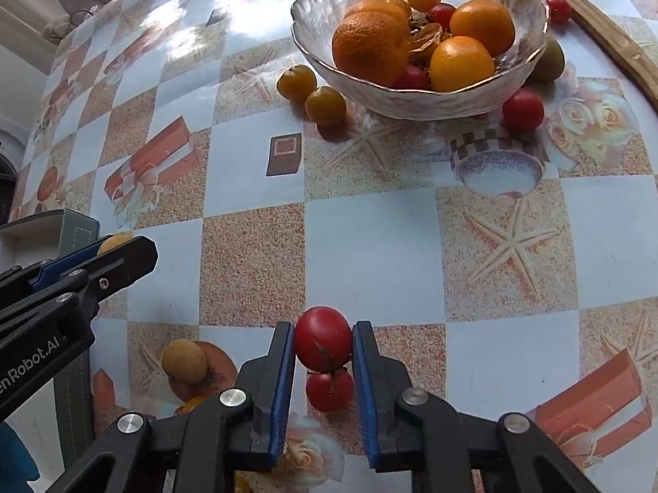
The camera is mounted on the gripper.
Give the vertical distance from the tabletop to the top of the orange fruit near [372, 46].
0.059 meters
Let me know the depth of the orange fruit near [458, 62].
0.128 meters
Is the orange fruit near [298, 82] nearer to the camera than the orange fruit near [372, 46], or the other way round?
the orange fruit near [372, 46]
